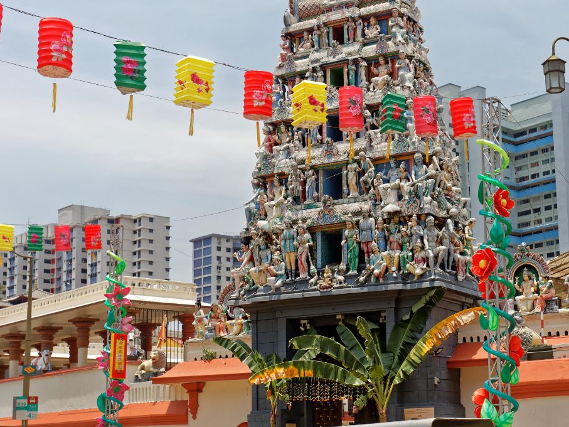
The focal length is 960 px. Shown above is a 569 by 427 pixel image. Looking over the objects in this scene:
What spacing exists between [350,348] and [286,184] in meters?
7.09

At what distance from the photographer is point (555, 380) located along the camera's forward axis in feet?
78.4

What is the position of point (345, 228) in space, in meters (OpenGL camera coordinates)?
(1.98, -0.50, -31.12)

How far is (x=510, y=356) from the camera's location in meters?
21.3

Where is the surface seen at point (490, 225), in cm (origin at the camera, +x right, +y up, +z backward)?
(491, -27, -2264)

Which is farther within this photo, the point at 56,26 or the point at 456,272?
the point at 456,272

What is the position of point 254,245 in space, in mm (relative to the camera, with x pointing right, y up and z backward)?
(-1027, -1106, -32954)

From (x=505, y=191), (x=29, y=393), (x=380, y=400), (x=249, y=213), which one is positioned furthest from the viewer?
(x=29, y=393)

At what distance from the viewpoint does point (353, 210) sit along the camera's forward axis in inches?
1216

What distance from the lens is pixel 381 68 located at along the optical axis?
32.3 m

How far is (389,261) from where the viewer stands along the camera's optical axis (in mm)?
29528

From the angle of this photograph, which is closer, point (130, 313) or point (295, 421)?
point (295, 421)

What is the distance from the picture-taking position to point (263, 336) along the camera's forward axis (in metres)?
31.7

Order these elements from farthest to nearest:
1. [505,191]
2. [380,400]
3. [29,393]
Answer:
[29,393], [380,400], [505,191]

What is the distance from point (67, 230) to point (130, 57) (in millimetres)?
17364

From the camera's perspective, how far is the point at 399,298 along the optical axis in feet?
96.4

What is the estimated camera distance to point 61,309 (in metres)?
43.1

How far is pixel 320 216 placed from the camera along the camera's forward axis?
31451mm

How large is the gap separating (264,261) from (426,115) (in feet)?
24.8

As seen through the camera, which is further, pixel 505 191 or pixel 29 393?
pixel 29 393

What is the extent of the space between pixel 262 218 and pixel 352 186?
12.3ft

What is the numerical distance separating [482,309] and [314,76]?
11260 millimetres

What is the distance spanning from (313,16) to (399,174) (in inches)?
293
